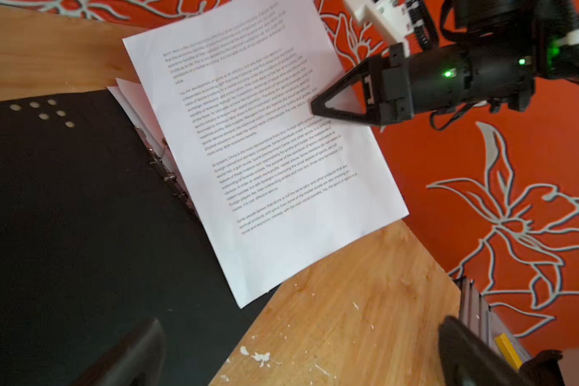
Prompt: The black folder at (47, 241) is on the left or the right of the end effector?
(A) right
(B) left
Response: B

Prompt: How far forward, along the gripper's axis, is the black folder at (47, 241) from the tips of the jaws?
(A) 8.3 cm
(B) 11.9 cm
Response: B

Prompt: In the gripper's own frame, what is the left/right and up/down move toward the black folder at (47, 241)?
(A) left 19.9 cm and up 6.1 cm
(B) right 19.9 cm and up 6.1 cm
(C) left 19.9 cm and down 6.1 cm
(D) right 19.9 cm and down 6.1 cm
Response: C

